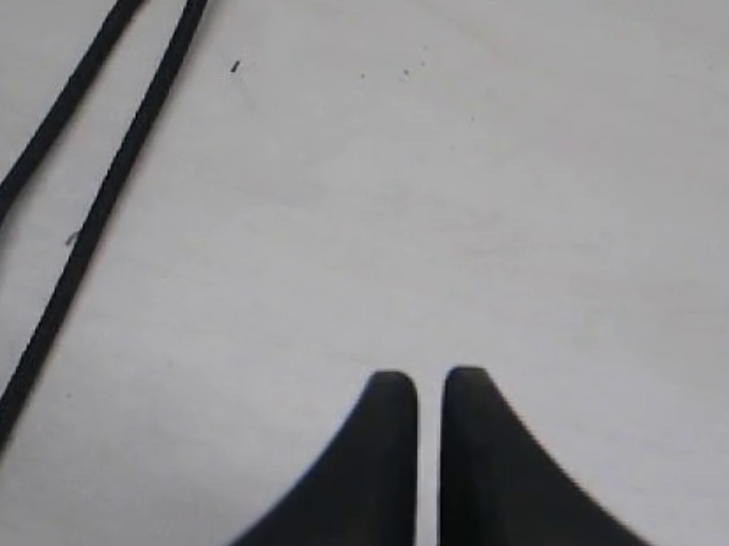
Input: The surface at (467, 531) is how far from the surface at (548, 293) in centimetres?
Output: 21.0
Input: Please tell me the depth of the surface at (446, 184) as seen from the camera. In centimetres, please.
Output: 30.2
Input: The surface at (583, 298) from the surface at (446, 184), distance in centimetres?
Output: 6.1
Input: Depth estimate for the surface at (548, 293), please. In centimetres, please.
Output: 29.0
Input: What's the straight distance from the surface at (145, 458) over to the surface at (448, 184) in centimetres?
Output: 13.4
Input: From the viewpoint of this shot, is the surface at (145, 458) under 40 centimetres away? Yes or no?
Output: Yes.
